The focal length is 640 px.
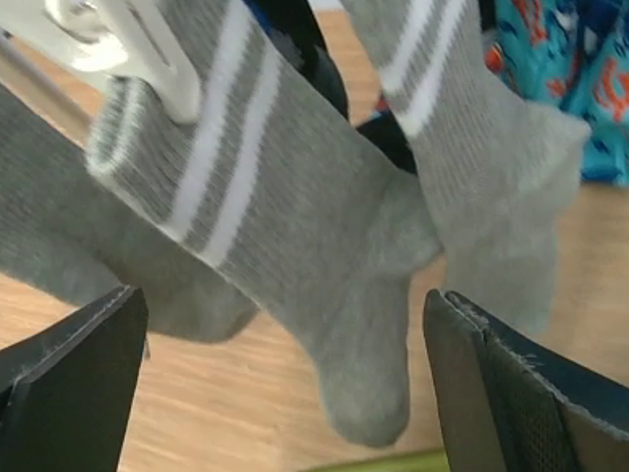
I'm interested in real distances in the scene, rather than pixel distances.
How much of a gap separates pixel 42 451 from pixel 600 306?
1.373 feet

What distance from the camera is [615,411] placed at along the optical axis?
0.081 m

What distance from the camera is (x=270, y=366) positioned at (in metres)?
0.513

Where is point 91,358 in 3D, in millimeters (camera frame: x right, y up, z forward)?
(-39, -21, 109)

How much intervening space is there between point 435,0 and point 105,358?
0.424 ft

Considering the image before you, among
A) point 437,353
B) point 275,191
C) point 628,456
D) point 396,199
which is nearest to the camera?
point 628,456

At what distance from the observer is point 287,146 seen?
18.7cm

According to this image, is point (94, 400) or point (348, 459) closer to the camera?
point (94, 400)

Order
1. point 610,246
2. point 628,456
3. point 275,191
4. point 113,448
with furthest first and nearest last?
1. point 610,246
2. point 275,191
3. point 113,448
4. point 628,456

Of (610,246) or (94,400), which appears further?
(610,246)

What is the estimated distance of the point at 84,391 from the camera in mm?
107

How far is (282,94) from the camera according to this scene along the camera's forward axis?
0.597 feet

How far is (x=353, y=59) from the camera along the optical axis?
2.001 ft

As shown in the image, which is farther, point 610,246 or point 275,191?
point 610,246

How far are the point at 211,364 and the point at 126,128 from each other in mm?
426

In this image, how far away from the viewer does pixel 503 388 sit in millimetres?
101

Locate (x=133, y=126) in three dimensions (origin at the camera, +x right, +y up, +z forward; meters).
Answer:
(-0.038, 0.023, 0.132)

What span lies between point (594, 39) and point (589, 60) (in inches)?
0.50

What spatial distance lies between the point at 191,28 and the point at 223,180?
39mm

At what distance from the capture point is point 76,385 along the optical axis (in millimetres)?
103

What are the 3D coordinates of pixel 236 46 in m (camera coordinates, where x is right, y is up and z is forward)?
(-0.020, 0.049, 0.162)

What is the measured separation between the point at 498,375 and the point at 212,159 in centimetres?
8.9

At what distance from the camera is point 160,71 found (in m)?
0.134
